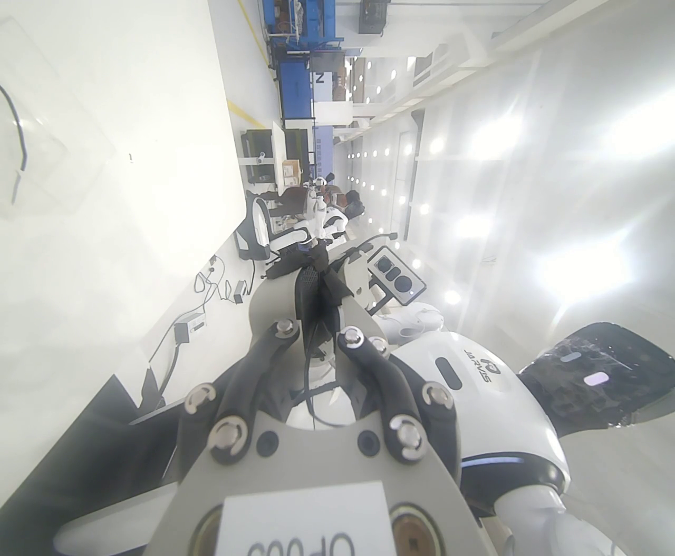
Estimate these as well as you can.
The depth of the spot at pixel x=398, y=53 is 4.51 meters.
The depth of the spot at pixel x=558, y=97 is 3.10 meters.
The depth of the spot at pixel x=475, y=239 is 4.06 meters.
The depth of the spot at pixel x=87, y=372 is 0.24 meters.
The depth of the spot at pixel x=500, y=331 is 3.57 meters.
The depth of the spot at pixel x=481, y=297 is 3.91 meters.
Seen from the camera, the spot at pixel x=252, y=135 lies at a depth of 3.04 meters.
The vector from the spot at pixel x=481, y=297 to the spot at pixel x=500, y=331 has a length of 0.60 meters.
